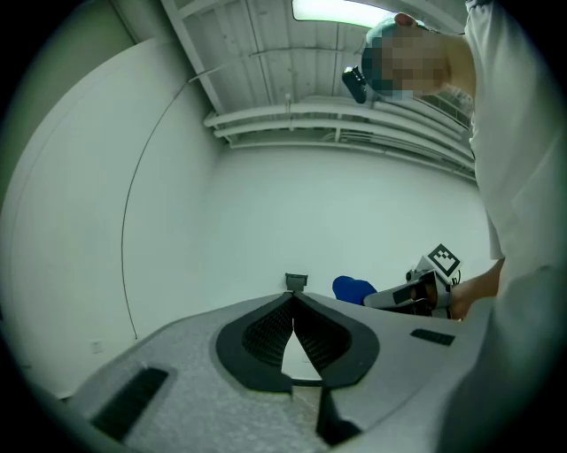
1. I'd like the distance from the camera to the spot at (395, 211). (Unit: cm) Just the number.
112.1
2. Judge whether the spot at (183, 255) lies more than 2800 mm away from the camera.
No.
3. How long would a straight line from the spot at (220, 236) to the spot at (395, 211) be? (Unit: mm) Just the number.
1778
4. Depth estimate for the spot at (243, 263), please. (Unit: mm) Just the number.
1155
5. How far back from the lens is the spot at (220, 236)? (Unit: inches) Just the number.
49.0
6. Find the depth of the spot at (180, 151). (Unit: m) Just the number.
0.968
